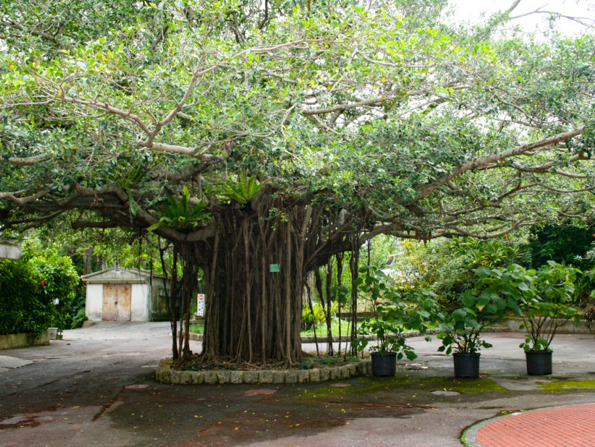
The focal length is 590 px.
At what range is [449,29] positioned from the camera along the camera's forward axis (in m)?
10.6

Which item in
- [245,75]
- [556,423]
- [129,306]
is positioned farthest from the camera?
[129,306]

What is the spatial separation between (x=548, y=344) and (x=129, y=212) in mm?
7186

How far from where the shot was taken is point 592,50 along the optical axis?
8.24 meters

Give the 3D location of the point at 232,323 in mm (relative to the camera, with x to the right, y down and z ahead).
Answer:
(-1162, 1774, 10596)

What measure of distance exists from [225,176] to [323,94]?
12.5ft

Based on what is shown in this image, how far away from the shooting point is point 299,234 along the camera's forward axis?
10.3m

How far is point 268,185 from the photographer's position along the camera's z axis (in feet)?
31.1

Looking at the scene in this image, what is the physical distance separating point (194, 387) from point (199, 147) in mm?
4003

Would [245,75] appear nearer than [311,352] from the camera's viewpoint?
Yes

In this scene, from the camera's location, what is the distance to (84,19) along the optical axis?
9.19 m

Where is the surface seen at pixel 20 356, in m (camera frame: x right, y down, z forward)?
(-6.89, 3.31, 14.94)

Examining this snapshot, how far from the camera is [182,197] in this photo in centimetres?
937

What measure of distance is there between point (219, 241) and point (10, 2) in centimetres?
486

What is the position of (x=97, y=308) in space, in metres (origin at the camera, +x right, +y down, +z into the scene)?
(-10.71, 4.53, 32.04)

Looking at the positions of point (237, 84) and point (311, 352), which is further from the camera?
point (311, 352)

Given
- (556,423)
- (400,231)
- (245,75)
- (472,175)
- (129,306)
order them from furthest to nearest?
(129,306) → (400,231) → (472,175) → (245,75) → (556,423)

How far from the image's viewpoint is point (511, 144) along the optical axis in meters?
8.83

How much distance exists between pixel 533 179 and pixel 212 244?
553cm

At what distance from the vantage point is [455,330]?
9.45 metres

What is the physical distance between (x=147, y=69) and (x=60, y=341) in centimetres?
1570

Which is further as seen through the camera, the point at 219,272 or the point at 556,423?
the point at 219,272

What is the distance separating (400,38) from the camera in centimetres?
825
